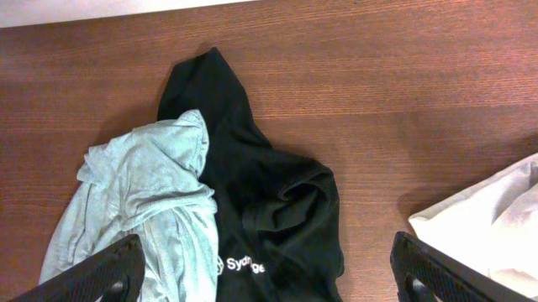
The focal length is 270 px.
- Tell me the along-axis distance from the gripper's tips to the white T-shirt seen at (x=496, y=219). Report lengths in metres. Answer in a sentence.
- Looking down the gripper's axis, the fingertips are behind the white T-shirt by 0.157 m.
- For the grey-blue shirt seen at (x=144, y=201), what's the left/right correction for the gripper in metres? Answer in a sentence.
- The side offset from the fingertips to the grey-blue shirt seen at (x=144, y=201) works out to 0.136 m to the left.
- Give me the side offset to the white T-shirt, measured from the fingertips. Report lengths in metres. Answer in a sentence.
- The lateral offset of the white T-shirt from the gripper fingertips is 0.243 m to the right.
- Horizontal alignment with the black shirt seen at (x=251, y=184) requires moving which way, left or right? Answer in a sentence.
- Horizontally, the black shirt seen at (x=251, y=184) is offset from the gripper to the left.
